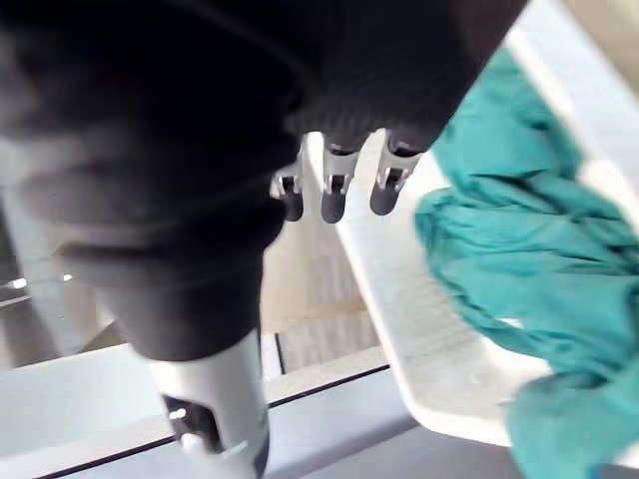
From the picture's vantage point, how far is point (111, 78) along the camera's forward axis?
0.04 m

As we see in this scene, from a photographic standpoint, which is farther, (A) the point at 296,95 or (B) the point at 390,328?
(B) the point at 390,328

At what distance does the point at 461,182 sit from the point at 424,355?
0.681 feet

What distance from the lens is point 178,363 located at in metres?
0.06

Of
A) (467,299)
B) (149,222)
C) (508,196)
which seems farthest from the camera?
(467,299)

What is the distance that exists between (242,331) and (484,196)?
0.32 metres

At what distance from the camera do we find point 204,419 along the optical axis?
6.9 centimetres

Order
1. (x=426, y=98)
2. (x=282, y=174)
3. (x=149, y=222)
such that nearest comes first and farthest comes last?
(x=149, y=222)
(x=426, y=98)
(x=282, y=174)

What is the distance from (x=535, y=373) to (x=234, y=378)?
1.125 feet

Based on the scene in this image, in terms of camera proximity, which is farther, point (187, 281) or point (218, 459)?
point (218, 459)

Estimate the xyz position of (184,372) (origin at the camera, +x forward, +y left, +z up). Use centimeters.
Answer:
(6.2, 2.6, -2.5)

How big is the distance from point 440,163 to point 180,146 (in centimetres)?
36.2

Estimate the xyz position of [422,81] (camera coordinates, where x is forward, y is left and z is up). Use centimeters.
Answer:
(6.4, -2.3, 3.5)

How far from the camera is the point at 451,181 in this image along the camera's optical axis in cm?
34.3

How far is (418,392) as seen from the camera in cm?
34.9

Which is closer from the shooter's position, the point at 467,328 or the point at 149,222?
the point at 149,222

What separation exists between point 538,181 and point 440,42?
0.27m

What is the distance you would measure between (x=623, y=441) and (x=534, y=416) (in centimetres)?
5.9

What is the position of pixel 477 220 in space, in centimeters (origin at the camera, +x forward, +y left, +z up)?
(31.0, -17.1, 3.0)

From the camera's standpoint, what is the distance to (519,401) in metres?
0.26

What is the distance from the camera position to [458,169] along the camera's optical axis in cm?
32.1

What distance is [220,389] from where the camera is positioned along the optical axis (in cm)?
6.7

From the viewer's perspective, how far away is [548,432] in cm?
21.8
